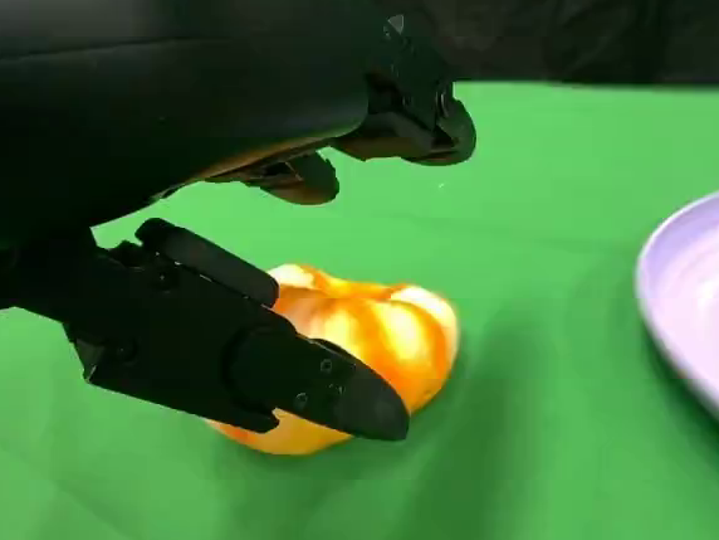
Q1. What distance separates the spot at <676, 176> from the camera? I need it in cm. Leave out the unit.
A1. 29.6

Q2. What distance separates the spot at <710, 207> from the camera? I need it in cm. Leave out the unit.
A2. 22.5

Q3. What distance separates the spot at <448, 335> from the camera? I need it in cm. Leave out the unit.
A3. 18.5

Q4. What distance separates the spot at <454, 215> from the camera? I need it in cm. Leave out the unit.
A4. 31.0

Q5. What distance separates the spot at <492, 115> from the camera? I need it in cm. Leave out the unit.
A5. 44.0

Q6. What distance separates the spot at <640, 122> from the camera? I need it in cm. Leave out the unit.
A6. 36.6

